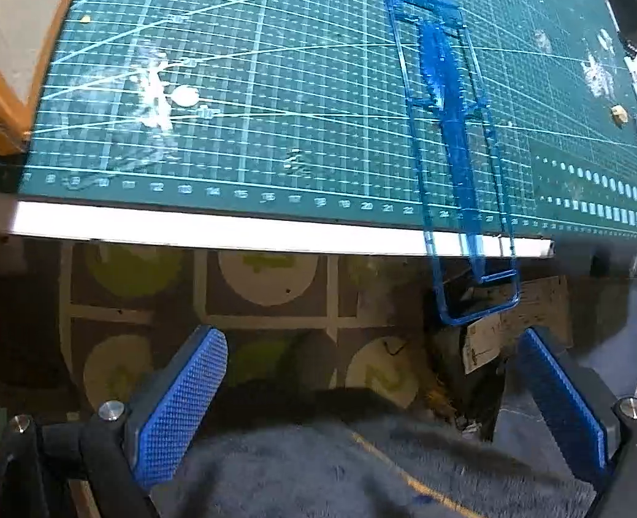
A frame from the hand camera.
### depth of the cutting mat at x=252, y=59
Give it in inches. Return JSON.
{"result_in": 5.3}

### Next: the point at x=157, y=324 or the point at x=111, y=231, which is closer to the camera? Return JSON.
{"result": "point at x=111, y=231"}

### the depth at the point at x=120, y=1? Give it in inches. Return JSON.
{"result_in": 4.4}

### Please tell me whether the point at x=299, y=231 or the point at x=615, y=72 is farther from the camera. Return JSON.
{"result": "point at x=615, y=72"}

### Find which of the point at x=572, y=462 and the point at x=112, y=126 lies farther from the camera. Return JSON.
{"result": "point at x=112, y=126"}

